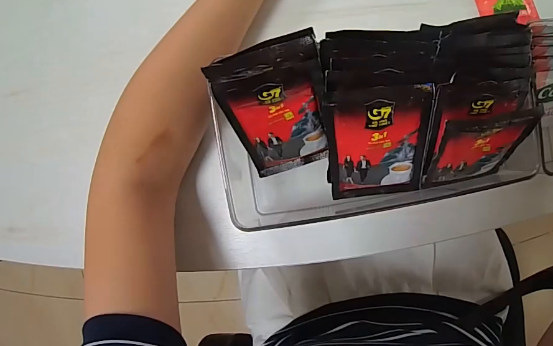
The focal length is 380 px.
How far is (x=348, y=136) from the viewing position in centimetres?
24.1

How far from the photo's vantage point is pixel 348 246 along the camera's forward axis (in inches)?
11.78

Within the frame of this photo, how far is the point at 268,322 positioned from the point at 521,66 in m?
0.43

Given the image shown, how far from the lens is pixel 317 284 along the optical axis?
1.586ft

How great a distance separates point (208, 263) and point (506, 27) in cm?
28.2

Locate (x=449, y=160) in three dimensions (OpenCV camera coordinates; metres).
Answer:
(0.112, -0.006, 0.231)

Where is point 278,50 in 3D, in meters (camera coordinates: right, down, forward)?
(0.000, -0.067, 0.203)

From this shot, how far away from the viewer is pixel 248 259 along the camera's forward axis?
30.9 cm

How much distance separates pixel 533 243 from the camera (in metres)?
0.93

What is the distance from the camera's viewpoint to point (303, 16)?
0.29 m

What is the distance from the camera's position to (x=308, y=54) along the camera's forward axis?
205 mm

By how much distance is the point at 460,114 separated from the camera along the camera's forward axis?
0.21 m

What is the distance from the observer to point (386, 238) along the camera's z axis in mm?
296

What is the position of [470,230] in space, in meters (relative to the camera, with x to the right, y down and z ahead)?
(0.156, 0.053, 0.285)

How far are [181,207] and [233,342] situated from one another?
319mm
